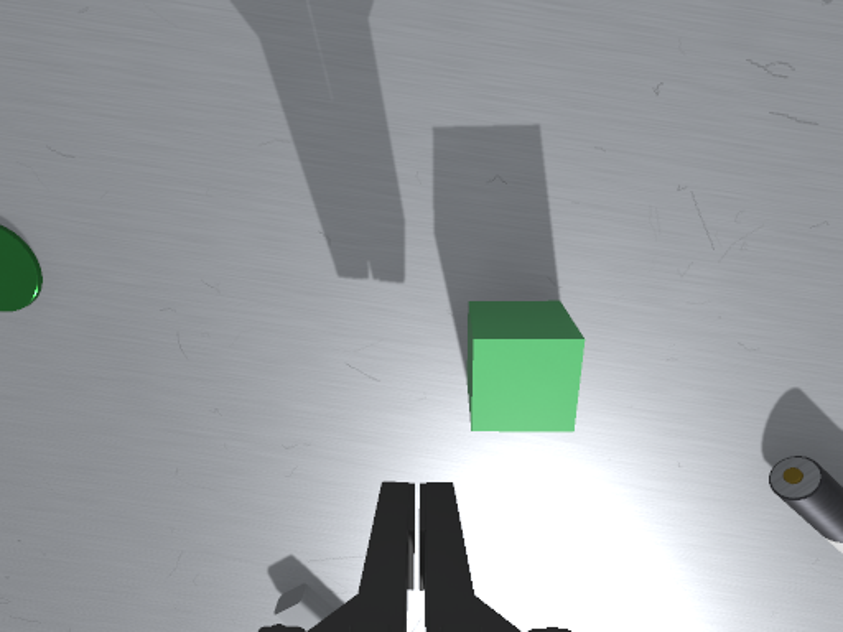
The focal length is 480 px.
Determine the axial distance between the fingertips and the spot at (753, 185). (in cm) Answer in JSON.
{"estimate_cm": 2.7}
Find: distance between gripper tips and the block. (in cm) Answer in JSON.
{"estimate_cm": 4.4}
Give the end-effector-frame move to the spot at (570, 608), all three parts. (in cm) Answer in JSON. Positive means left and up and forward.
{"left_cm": -5.5, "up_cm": -7.4, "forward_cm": 3.2}
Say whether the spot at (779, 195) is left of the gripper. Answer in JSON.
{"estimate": false}
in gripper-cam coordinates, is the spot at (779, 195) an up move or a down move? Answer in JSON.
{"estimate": "up"}
